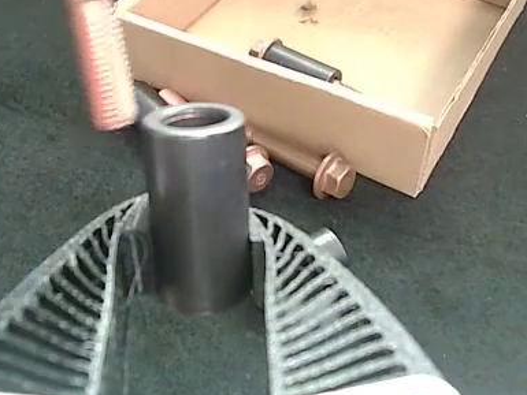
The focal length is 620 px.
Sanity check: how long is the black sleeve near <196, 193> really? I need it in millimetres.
39
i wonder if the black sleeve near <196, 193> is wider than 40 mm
no
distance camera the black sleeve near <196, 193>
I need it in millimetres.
110
